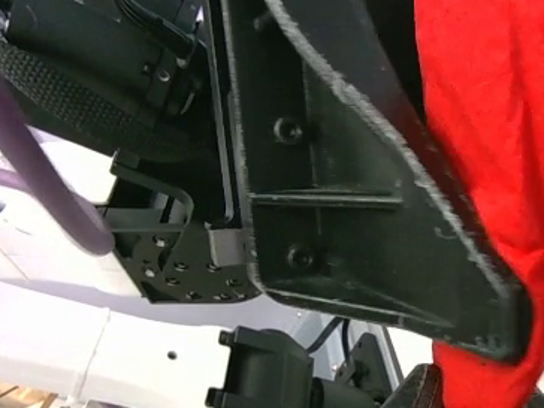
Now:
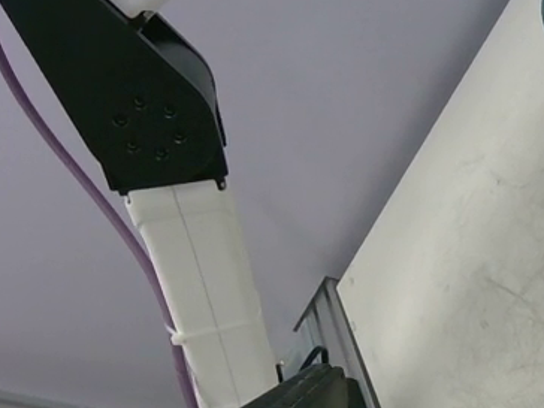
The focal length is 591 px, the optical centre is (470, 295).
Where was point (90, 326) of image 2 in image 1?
hidden
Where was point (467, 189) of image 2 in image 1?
hidden
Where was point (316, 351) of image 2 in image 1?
hidden
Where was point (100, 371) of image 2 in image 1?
hidden
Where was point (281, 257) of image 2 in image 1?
hidden
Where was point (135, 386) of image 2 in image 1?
hidden
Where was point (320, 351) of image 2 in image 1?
hidden
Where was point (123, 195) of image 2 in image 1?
moved
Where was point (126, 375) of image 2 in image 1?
hidden
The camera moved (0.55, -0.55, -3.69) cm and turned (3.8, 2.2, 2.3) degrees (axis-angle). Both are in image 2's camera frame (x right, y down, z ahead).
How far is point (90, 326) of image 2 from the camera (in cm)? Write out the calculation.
Match in image 1: hidden, so can't triangulate
Depth by eye ≈ 68.4 cm
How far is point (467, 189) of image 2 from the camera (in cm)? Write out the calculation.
Match in image 1: hidden, so can't triangulate
Depth by eye ≈ 57.2 cm
